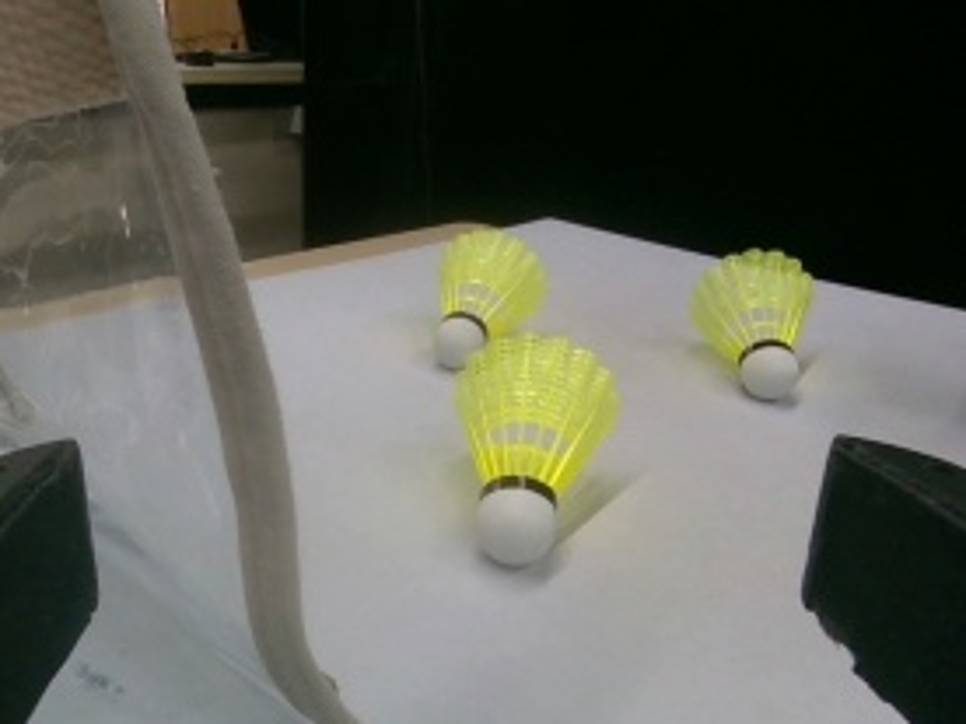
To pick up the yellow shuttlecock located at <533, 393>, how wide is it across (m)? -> 0.048 m
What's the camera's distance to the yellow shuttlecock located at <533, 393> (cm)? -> 27.2 cm
